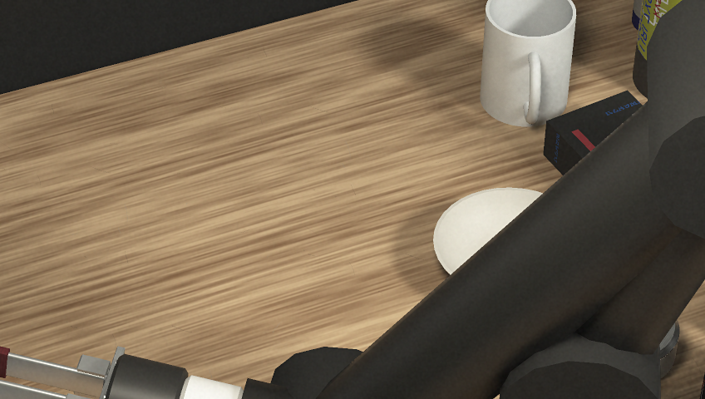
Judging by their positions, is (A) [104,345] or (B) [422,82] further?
(B) [422,82]

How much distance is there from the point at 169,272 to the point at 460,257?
0.241m

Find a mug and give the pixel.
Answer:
[527,64]

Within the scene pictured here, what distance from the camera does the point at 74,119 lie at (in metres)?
1.727

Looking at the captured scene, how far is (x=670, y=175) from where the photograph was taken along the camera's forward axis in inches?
42.78

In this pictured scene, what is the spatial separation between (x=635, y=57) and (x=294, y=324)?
435 millimetres

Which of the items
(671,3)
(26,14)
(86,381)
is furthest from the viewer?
(26,14)

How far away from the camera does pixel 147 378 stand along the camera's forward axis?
4.349 feet

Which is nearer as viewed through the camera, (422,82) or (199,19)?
(422,82)

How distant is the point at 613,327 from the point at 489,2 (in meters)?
0.554

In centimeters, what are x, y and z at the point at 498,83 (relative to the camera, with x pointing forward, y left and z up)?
(170.2, -12.9, 10.3)

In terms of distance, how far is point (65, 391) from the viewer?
58.76 inches

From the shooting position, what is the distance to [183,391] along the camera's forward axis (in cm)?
132.9

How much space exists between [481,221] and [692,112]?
0.563m

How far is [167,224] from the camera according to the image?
64.11 inches

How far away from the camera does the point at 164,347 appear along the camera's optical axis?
152.6 centimetres

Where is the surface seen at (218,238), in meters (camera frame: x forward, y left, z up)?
(1.617, 0.113, -0.032)

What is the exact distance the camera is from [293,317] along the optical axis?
155.1 centimetres
